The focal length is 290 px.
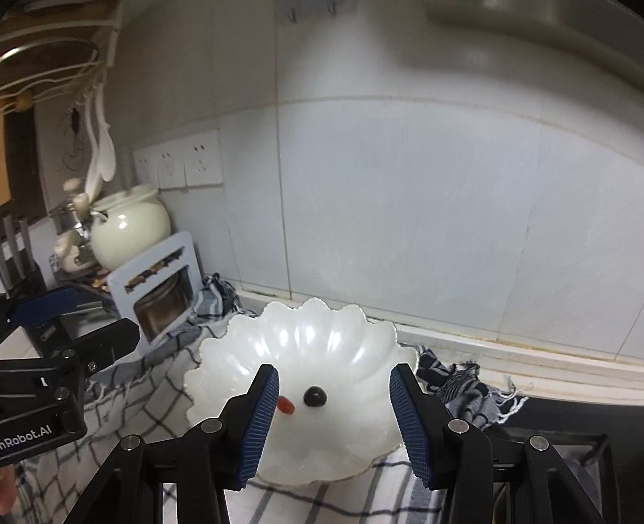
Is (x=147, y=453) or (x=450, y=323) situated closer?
(x=147, y=453)

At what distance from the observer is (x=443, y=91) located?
0.26m

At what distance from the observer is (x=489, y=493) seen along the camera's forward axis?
0.135ft

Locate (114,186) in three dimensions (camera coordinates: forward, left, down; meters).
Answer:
(0.563, 0.515, -0.202)

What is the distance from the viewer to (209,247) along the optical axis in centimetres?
51.2

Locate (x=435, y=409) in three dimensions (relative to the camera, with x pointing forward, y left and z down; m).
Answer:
(0.081, -0.038, 0.048)

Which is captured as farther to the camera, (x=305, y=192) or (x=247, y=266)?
(x=247, y=266)

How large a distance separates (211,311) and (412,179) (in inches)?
15.03

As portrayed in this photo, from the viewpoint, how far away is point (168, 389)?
1.148 ft

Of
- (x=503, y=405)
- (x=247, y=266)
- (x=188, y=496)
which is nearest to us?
(x=188, y=496)

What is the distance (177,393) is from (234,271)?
24.1cm

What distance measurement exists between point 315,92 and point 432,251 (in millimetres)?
253

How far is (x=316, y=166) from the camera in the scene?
1.206 feet

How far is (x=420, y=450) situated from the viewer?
0.07 meters

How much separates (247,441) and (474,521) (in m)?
0.07

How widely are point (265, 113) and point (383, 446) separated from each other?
431 mm

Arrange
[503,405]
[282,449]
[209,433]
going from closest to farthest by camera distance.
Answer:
[209,433]
[282,449]
[503,405]

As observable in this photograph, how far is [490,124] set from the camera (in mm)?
257

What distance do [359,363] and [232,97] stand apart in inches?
16.94

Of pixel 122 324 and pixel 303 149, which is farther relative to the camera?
pixel 303 149

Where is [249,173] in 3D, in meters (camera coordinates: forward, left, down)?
(0.411, 0.109, -0.134)

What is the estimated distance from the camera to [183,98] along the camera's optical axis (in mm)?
393

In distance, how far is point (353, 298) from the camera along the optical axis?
0.43 meters
